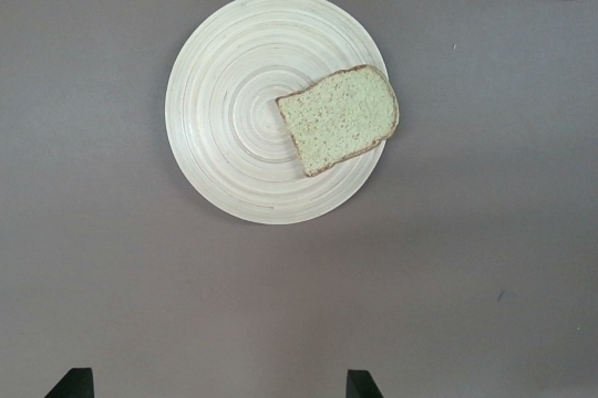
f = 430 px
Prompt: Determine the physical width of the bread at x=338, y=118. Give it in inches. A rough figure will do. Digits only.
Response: 6

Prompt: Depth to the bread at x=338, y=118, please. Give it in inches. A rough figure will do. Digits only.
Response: 22

